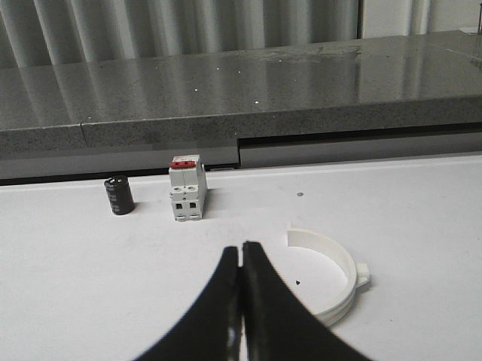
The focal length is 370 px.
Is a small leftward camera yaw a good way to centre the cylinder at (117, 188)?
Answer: yes
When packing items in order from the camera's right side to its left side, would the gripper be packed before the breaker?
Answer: yes
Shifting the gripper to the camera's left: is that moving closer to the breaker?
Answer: yes
